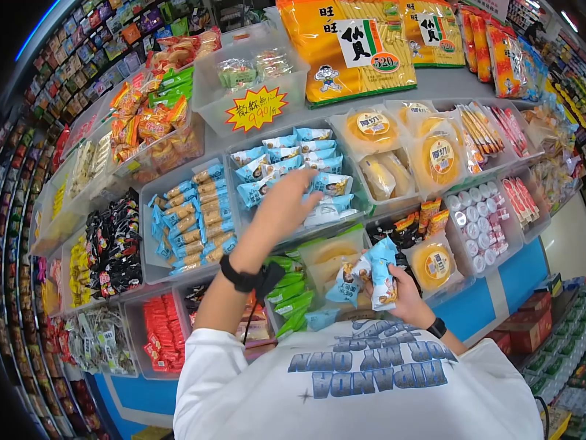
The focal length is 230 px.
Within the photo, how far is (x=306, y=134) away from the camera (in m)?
0.569

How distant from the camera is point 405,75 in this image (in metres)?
0.539

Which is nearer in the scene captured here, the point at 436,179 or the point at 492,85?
the point at 436,179

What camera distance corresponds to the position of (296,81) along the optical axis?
1.708 ft

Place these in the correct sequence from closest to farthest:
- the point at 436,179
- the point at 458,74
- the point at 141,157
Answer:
1. the point at 436,179
2. the point at 141,157
3. the point at 458,74

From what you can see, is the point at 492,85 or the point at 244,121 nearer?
the point at 244,121

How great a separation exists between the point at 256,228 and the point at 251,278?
7.7 centimetres

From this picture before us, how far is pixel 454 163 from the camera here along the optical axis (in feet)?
1.390

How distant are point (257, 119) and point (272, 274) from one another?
1.233 feet

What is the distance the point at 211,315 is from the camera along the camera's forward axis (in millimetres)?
338

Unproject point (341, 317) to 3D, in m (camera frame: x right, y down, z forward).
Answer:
(0.111, 0.229, 0.484)

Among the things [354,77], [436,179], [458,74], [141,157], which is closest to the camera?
[436,179]

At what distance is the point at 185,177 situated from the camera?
0.606m

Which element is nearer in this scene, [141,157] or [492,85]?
[141,157]

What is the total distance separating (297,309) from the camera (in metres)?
0.542

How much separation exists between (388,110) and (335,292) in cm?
48.0

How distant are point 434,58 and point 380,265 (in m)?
0.860

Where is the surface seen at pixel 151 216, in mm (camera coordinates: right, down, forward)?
(-424, -14, 577)

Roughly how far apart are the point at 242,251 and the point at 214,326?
15.1cm

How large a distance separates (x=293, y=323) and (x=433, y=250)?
44.1 cm

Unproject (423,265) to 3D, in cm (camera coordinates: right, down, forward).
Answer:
(36.7, 12.9, 55.0)

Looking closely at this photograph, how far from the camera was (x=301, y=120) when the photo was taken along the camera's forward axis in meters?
0.572

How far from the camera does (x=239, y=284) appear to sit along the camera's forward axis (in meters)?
0.328
